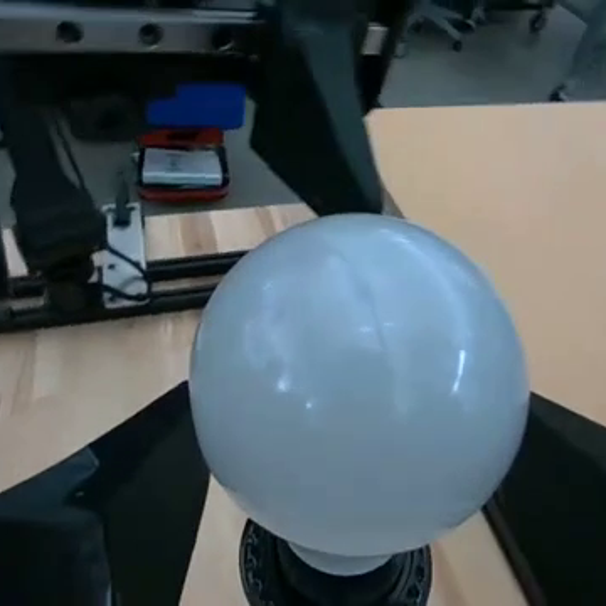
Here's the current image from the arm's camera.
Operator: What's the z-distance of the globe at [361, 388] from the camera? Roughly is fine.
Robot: 8 cm
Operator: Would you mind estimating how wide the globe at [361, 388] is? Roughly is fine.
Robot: 6 cm
